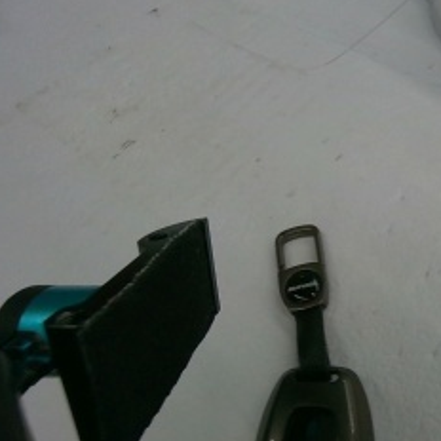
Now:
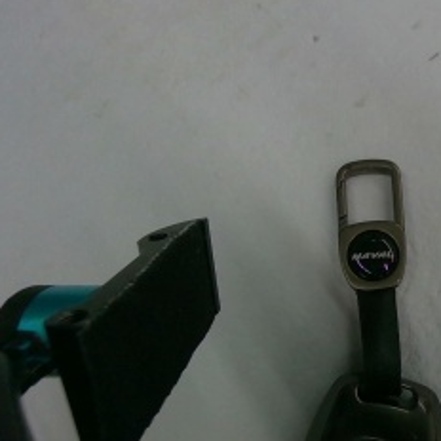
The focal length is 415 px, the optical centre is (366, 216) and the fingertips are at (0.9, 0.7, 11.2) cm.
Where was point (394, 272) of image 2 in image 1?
[319, 295]
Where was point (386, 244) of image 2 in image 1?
[312, 277]
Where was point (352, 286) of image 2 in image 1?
[290, 310]
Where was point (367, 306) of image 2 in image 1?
[302, 320]
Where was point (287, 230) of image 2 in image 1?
[243, 285]
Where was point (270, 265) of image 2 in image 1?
[231, 310]
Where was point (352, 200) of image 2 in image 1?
[288, 256]
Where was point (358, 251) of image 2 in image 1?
[292, 285]
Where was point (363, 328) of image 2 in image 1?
[298, 339]
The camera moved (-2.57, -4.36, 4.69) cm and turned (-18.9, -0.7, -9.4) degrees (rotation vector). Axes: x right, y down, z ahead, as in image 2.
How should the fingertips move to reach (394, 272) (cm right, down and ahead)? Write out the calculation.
In image 1: (319, 295)
Lens distortion: small
Without the rotation = (319, 295) rotated by (18.9, 0.7, 9.4) degrees = (323, 149)
Disparity in y = 149 - 272 = -123 px
Pixels from centre = 149 - 216 = -67 px
Depth = (focal length * move down - pixels from centre * move ahead) / disparity = (415 * (-4.36) - (-67) * 4.69) / (-123) = (-1809.4 - (-314.23)) / (-123) = -1495.17 / (-123) = 12.2 cm
Right of the camera = (x - centre x) * depth / focal length = (394 - 366) * 12.2 / 415 = 0.8 cm
Down from the camera = (y - centre y) * depth / focal length = (272 - 216) * 12.2 / 415 = 1.6 cm
Offset = (right, down, depth) - fingertips = (0.8, 1.6, 12.2) - (0.9, 0.7, 11.2) = (-0.1, 0.9, 1.0) cm
Is that point where the fingertips would close? maybe
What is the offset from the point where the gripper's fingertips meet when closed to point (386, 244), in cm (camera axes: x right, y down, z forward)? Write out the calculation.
In image 1: (312, 277)
Lens distortion: small
Without the rotation = (312, 277) rotated by (18.9, 0.7, 9.4) degrees = (319, 130)
Disparity in y = 130 - 244 = -114 px
Pixels from centre = 130 - 216 = -86 px
Depth = (focal length * move down - pixels from centre * move ahead) / disparity = (415 * (-4.36) - (-86) * 4.69) / (-114) = (-1809.4 - (-403.34)) / (-114) = -1406.06 / (-114) = 12.3 cm
Right of the camera = (x - centre x) * depth / focal length = (386 - 366) * 12.3 / 415 = 0.6 cm
Down from the camera = (y - centre y) * depth / focal length = (244 - 216) * 12.3 / 415 = 0.8 cm
Offset = (right, down, depth) - fingertips = (0.6, 0.8, 12.3) - (0.9, 0.7, 11.2) = (-0.3, 0.1, 1.1) cm
Is that point where the fingertips would close? maybe
